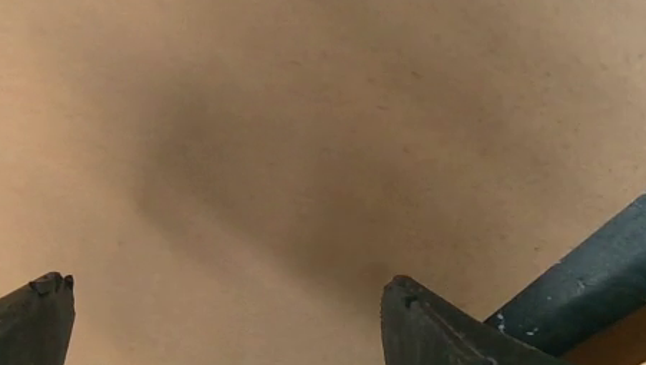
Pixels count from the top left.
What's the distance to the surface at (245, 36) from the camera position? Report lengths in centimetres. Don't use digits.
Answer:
Fifteen centimetres.
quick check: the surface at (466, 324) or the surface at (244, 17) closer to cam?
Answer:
The surface at (466, 324).
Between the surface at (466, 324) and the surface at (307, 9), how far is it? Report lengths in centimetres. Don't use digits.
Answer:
Eight centimetres.
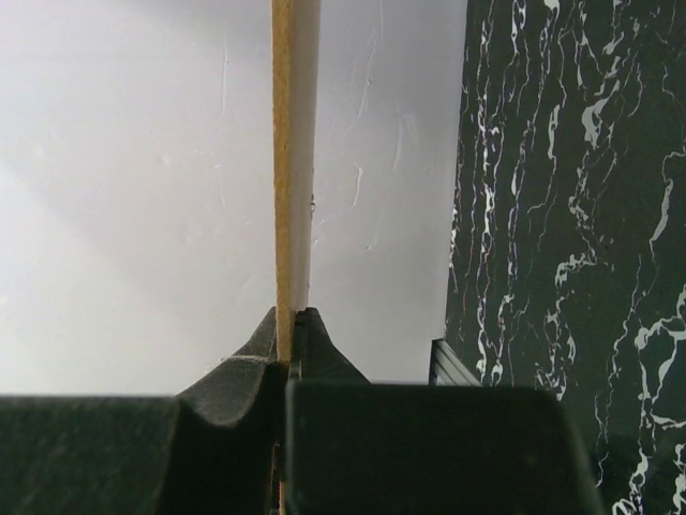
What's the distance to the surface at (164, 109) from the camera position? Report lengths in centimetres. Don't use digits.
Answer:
Sixty centimetres.
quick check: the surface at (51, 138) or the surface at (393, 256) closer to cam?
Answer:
The surface at (51, 138).
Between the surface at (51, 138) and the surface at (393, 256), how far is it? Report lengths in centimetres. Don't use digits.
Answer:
Fifty centimetres.
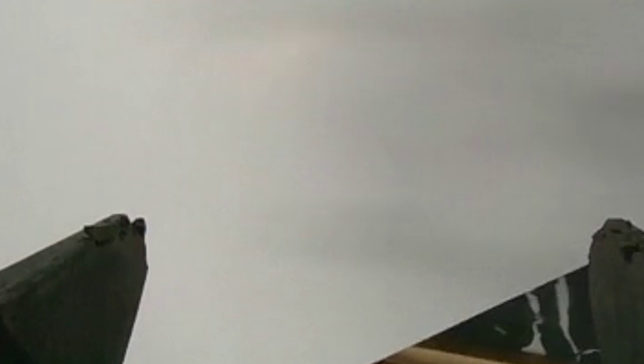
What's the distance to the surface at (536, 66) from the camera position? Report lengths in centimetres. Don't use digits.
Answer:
Twenty-one centimetres.
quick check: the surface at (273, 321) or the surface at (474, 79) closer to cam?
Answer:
The surface at (474, 79).
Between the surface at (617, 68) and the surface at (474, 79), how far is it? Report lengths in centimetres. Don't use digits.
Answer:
Four centimetres.
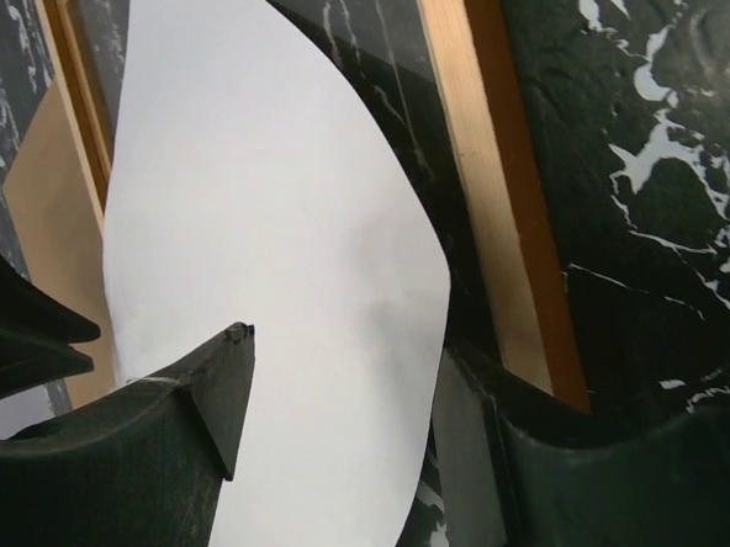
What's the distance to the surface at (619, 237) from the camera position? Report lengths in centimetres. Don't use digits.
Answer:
Fifteen centimetres.
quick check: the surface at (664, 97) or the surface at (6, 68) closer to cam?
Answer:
The surface at (664, 97).
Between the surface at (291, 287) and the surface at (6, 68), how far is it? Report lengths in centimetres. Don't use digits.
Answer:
Forty-eight centimetres.
